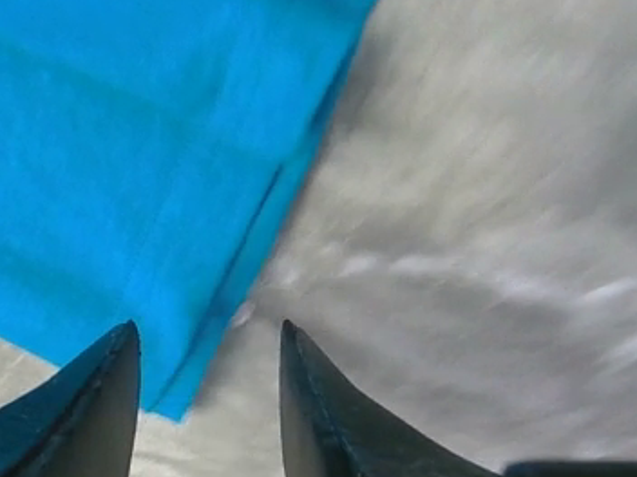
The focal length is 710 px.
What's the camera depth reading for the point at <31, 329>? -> Looks like 179 mm.
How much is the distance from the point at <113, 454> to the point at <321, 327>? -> Straight line: 70 mm.
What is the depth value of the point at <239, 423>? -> Looks like 188 mm.
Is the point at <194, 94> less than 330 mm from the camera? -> yes
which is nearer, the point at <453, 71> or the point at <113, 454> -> That's the point at <113, 454>.
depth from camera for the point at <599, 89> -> Close to 147 mm.
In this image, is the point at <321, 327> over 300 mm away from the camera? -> no
